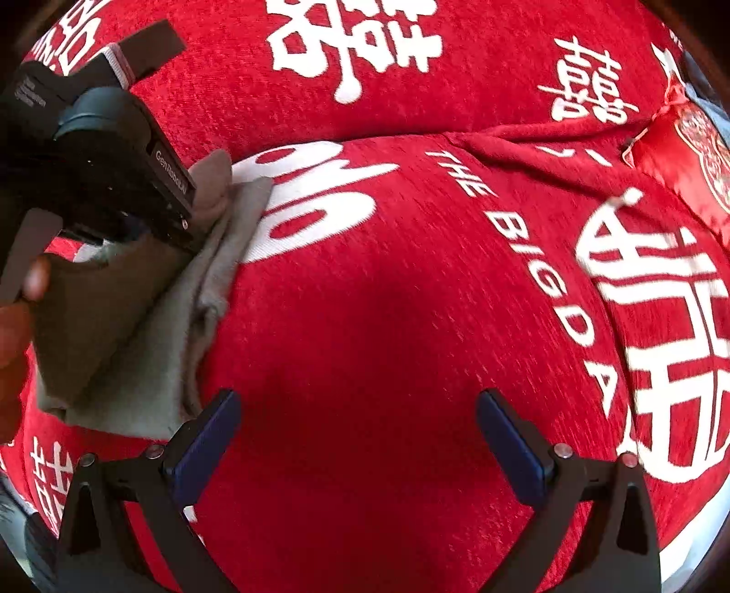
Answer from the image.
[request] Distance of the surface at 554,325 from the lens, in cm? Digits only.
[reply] 13.9
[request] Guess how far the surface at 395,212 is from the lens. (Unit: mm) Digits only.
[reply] 198
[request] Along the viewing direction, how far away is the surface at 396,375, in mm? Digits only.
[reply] 132
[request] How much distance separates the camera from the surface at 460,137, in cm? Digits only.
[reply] 27.5
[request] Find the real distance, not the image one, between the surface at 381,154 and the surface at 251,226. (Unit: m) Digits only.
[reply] 0.154
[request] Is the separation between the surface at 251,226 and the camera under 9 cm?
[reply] no
